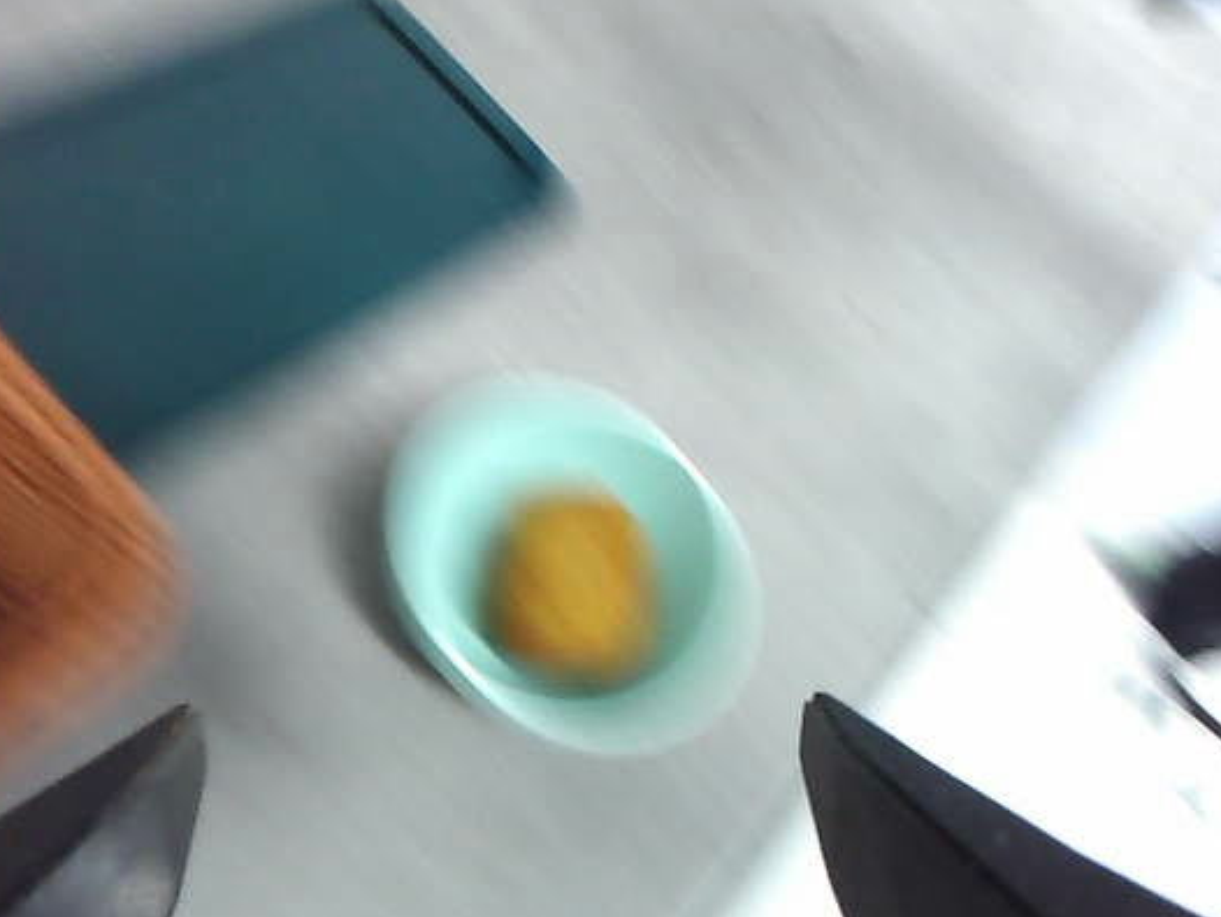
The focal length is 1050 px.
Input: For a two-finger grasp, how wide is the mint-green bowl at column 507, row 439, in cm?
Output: Roughly 15.8 cm.
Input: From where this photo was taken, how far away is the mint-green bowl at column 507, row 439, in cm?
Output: 40.5 cm from the camera.
